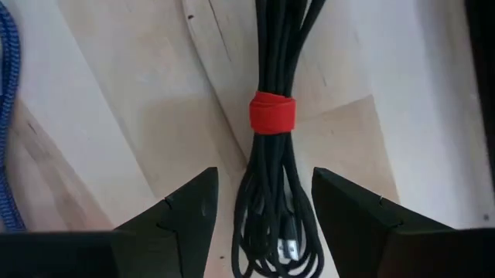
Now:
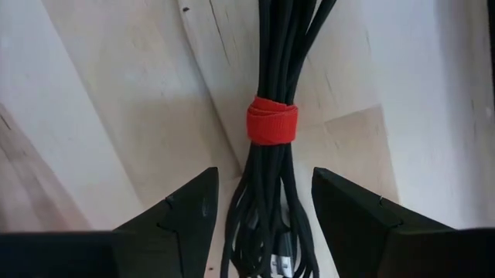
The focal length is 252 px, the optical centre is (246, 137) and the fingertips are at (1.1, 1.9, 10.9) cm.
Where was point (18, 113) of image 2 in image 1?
[42, 117]
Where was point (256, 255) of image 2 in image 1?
[263, 241]
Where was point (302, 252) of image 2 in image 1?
[305, 238]
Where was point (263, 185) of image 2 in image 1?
[267, 173]
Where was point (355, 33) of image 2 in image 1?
[345, 31]
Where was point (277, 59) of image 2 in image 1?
[273, 57]
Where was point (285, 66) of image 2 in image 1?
[281, 62]
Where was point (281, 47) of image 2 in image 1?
[276, 46]
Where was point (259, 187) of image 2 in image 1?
[264, 175]
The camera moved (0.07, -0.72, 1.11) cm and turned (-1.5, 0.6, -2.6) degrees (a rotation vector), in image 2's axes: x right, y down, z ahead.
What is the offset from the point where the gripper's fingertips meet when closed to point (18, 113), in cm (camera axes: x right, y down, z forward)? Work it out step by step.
In image 1: (42, 117)
Lens distortion: small
Corrected for the turn = (42, 117) rotated by (1.5, -0.6, 2.6) degrees = (38, 101)
Shift in x = 38 - 18 = 20 px
Pixels from centre = 38 - 246 = -208 px
Depth = (focal length · move right - pixels from centre · move ahead) / shift = (252 · 0.07 - (-208) · 1.11) / 20 = (17.64 - (-230.88)) / 20 = 248.52 / 20 = 12.4 cm
Right of the camera ≈ -11.4 cm
Down from the camera ≈ -1.2 cm
From the fingertips = (right, down, depth) - fingertips = (-11.4, -1.2, 12.4) - (1.1, 1.9, 10.9) = (-12.5, -3.1, 1.5) cm
Is that point where the fingertips would close? no
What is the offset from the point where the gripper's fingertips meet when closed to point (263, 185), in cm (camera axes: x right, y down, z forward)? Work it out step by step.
In image 1: (267, 173)
Lens distortion: small
Corrected for the turn = (267, 173) rotated by (1.5, -0.6, 2.6) degrees = (263, 167)
Shift in y = 167 - 185 = -18 px
Pixels from centre = 167 - 137 = 30 px
Depth = (focal length · move down - pixels from centre · move ahead) / shift = (252 · (-0.72) - 30 · 1.11) / (-18) = (-181.44 - 33.3) / (-18) = -214.74 / (-18) = 11.9 cm
Right of the camera = (x - centre x) · depth / focal length = (263 - 246) · 11.9 / 252 = 0.8 cm
Down from the camera = (y - centre y) · depth / focal length = (185 - 137) · 11.9 / 252 = 2.3 cm
From the fingertips = (right, down, depth) - fingertips = (0.8, 2.3, 11.9) - (1.1, 1.9, 10.9) = (-0.3, 0.4, 1.0) cm
Is that point where the fingertips would close? maybe
